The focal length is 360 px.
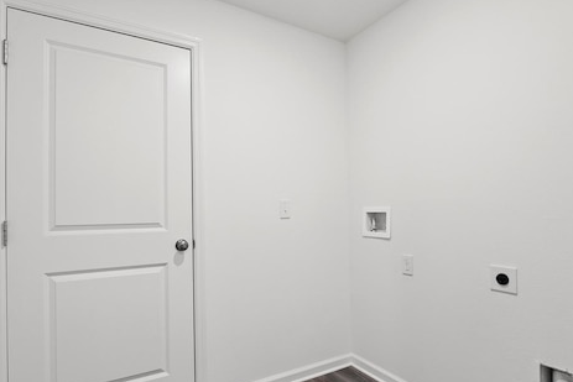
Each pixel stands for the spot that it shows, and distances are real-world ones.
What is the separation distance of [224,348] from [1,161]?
146 centimetres

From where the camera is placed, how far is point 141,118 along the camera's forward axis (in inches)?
76.0

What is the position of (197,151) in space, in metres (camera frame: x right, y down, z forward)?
(-0.50, -0.22, 2.05)

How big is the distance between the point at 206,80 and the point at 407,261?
159 centimetres

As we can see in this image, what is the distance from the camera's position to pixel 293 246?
7.85ft

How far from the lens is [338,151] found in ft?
8.64

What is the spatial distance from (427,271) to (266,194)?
3.47ft

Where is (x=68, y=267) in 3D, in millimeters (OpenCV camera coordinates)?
(-1039, 370, 1735)

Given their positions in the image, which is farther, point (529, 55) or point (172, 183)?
point (172, 183)

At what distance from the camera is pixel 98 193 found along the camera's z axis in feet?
5.94

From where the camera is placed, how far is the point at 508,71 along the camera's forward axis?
65.5 inches

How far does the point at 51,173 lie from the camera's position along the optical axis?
1723 mm

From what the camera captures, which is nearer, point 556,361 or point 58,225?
point 556,361

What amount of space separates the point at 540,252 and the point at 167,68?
203 centimetres

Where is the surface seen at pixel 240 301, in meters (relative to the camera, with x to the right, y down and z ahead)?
(-0.28, 0.67, 2.17)

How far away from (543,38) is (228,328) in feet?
6.98

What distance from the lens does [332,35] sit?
2621mm

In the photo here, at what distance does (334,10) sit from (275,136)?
0.87m

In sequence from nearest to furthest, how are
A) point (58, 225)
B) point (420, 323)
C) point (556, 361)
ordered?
point (556, 361) < point (58, 225) < point (420, 323)

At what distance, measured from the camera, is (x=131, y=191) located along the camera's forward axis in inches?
74.3

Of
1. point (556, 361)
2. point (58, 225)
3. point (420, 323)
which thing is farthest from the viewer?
point (420, 323)

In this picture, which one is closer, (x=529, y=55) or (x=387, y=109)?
(x=529, y=55)

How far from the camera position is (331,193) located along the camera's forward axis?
8.45 feet
